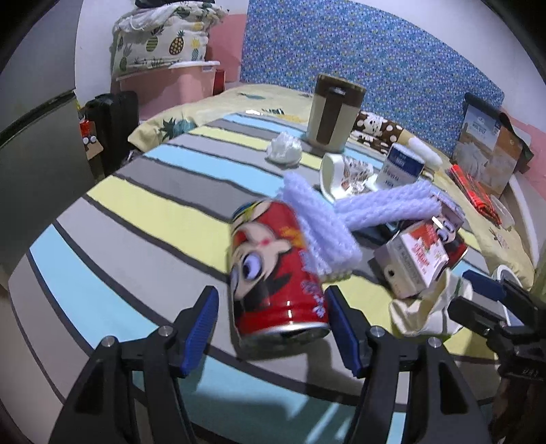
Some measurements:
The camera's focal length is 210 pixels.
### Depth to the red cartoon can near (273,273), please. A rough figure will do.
10 centimeters.

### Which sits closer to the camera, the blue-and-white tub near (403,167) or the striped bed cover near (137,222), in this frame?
The striped bed cover.

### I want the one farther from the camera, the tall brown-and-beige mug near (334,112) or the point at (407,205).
The tall brown-and-beige mug near (334,112).

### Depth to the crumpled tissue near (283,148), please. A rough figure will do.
25 centimeters.

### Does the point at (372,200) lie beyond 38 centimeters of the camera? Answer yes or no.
No.

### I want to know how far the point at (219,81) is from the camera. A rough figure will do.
106 centimeters.

